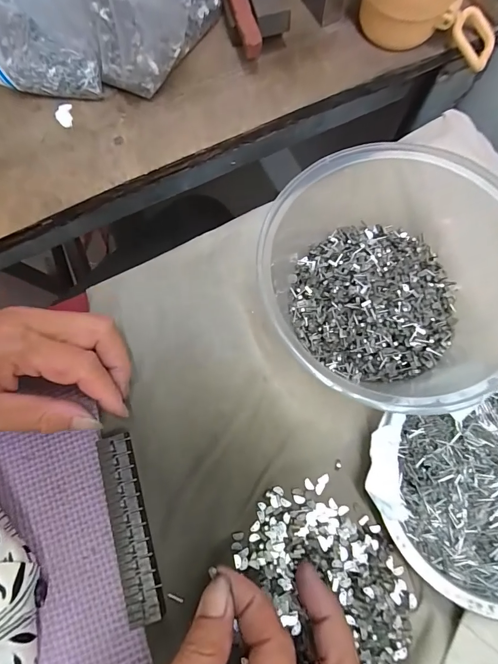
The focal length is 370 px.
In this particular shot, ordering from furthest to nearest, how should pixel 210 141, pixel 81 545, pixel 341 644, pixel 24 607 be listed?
pixel 210 141
pixel 81 545
pixel 24 607
pixel 341 644

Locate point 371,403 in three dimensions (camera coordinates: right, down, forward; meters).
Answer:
(0.055, 0.031, 0.166)

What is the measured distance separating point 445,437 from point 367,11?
0.290 metres

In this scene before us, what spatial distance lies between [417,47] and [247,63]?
0.127m

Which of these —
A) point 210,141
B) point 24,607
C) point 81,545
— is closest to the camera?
point 24,607

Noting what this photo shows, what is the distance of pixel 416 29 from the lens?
0.243 metres

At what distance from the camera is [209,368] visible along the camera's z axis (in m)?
0.238

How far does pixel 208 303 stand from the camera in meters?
0.252

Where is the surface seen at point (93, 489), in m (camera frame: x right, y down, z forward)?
(-0.096, 0.097, 0.232)

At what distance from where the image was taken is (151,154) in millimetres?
251

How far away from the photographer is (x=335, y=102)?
26.5 centimetres

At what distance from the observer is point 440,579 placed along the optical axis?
0.638 feet

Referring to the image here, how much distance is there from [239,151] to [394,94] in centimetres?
15.1

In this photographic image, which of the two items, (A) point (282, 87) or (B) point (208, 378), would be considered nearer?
(B) point (208, 378)

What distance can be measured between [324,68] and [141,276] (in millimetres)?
204

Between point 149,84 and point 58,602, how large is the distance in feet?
1.081

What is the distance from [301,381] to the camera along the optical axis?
23.7 centimetres

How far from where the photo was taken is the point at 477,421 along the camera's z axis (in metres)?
0.223

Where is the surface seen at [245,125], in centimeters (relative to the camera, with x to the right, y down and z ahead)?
(-0.3, -14.7, 25.2)

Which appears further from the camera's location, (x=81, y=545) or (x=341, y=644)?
(x=81, y=545)

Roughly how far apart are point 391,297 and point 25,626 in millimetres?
266

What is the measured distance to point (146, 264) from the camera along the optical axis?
274mm
